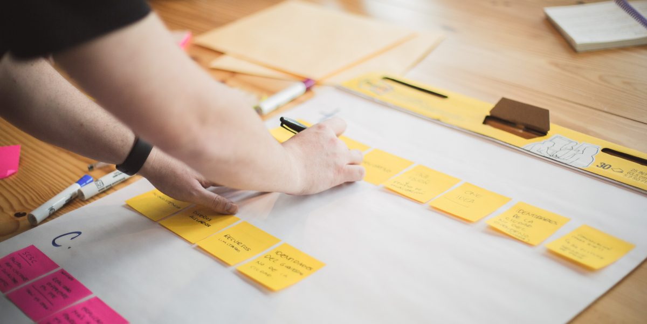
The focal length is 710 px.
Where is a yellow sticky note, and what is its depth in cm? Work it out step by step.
Location: (281, 267)
Edges: (238, 270), (324, 263)
Apparent span = sqrt((324 - 238)^2 + (270 - 263)^2) = 86 px
Physical span ≈ 8.5 cm
Distance from the camera = focal length * physical span / apparent span = 710 * 8.5 / 86 = 70.2 cm
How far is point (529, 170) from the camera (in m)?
0.793
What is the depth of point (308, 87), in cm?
101.7
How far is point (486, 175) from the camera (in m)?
0.793
